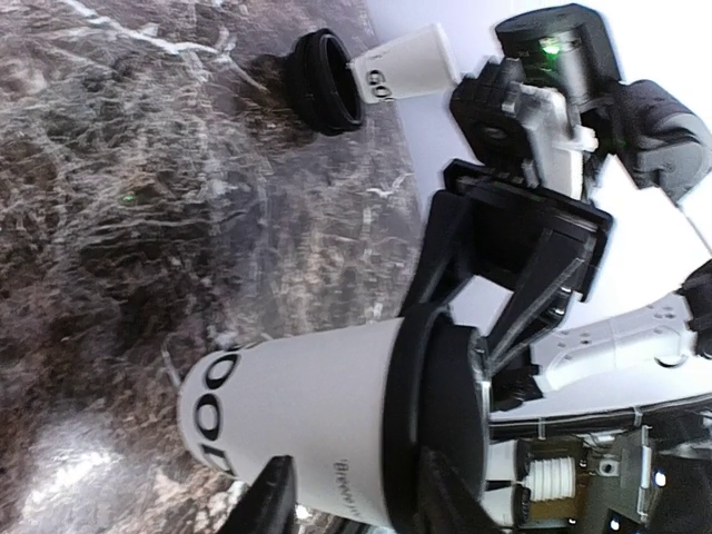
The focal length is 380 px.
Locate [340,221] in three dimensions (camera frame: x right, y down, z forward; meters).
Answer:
(-0.005, -0.040, 0.323)

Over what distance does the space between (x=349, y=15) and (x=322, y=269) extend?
0.368m

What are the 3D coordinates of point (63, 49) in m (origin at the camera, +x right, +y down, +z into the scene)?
(-0.119, -0.092, 0.111)

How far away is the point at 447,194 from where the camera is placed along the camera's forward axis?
19.2cm

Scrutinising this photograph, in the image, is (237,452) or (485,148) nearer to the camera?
(237,452)

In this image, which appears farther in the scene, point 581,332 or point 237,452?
point 581,332

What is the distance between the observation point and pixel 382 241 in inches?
15.89

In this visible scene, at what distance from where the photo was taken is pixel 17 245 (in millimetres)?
97

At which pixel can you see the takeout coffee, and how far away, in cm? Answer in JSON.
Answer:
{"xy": [302, 429], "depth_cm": 11.1}

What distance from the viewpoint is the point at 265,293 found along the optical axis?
222mm

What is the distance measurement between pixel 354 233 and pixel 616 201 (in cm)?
48.1

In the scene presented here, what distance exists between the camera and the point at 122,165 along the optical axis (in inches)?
5.56

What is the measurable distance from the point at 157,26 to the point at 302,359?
0.603 ft

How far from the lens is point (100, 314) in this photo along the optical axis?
0.126 metres

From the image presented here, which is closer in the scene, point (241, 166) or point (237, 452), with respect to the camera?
point (237, 452)

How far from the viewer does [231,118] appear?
0.691 ft

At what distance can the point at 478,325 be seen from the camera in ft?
2.224

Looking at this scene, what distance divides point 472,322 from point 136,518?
64.9cm
